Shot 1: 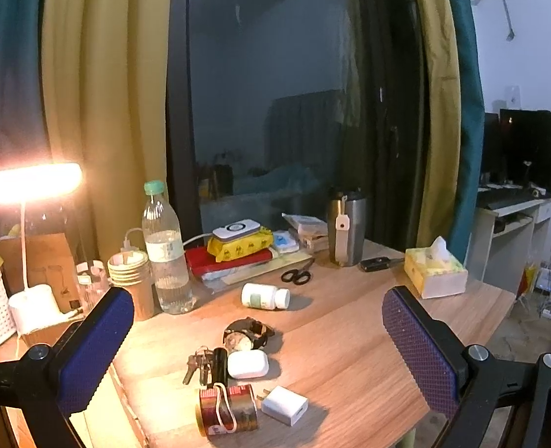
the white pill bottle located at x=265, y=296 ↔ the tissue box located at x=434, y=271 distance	29.9 centimeters.
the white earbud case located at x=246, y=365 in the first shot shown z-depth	36.2 centimeters.
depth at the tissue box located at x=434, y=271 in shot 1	47.5 centimeters.
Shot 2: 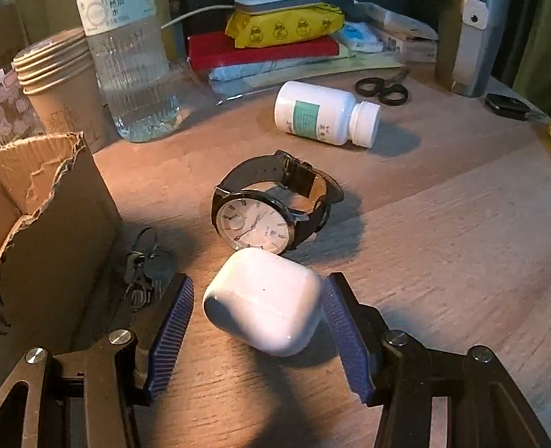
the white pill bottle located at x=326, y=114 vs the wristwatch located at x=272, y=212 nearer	The wristwatch.
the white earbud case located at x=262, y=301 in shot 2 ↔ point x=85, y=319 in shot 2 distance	10.3 centimeters.
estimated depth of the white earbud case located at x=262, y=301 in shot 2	12.2 centimeters.
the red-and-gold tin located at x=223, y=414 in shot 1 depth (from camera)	25.2 centimeters.
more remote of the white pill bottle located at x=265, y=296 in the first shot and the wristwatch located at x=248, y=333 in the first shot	The white pill bottle.
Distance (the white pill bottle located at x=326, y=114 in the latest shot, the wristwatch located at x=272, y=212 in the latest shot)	10.4 centimeters.
